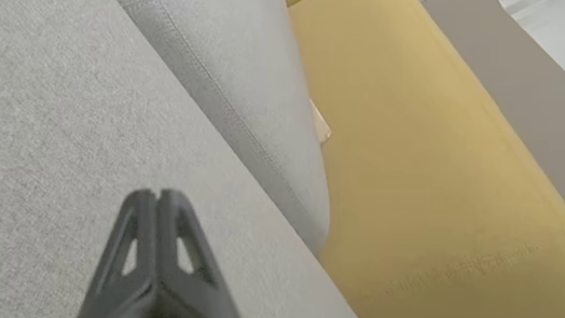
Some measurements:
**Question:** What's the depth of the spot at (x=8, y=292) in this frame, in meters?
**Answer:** approx. 0.17 m

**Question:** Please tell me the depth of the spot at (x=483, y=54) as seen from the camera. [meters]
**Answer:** approx. 1.68 m

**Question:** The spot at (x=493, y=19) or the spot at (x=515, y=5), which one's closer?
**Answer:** the spot at (x=493, y=19)

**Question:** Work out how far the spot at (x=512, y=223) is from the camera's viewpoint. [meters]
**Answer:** approx. 0.89 m

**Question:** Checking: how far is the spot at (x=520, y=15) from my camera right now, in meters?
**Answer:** approx. 2.07 m

